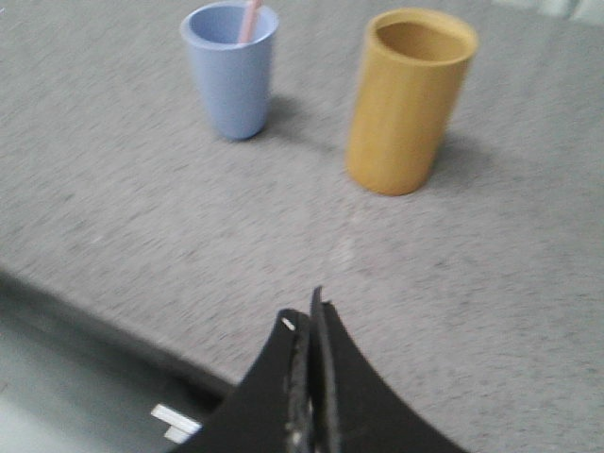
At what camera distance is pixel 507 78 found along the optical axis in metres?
0.546

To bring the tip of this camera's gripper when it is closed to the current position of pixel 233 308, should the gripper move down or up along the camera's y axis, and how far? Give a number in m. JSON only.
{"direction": "down", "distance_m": 0.035}

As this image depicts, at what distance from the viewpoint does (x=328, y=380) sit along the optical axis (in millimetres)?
80

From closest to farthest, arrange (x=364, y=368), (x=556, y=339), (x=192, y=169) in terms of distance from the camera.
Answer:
(x=364, y=368)
(x=556, y=339)
(x=192, y=169)

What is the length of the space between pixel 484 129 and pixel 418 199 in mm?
133

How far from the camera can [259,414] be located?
0.070m

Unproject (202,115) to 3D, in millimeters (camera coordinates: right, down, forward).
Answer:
(-101, -105, 488)

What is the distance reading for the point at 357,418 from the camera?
0.069 metres

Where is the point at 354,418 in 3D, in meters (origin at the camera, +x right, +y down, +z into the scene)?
(0.008, 0.030, 0.069)

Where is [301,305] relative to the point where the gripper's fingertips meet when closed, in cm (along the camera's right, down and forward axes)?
(-0.1, 3.4, 22.4)

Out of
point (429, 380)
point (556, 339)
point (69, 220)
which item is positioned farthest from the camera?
point (69, 220)

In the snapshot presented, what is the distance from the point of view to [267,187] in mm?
420

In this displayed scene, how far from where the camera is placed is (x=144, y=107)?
0.496 metres

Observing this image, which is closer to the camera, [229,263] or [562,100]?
[229,263]

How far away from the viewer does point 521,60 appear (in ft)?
1.880

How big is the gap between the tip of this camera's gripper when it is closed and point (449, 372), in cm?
22.8

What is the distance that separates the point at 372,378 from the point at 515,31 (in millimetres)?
665

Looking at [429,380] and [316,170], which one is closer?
[429,380]

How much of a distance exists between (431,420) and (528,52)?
1.609 ft

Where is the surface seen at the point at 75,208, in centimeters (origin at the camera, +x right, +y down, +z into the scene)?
(-19.0, -0.7, 39.9)

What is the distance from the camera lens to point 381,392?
3.00 inches

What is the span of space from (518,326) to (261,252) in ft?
0.644

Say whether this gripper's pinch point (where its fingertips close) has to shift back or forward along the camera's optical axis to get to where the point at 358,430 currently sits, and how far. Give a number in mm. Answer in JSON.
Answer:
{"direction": "back", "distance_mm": 51}

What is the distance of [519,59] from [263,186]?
14.83 inches

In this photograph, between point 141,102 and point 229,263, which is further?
point 141,102

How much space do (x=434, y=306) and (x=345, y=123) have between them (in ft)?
0.727

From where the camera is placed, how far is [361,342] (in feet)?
1.060
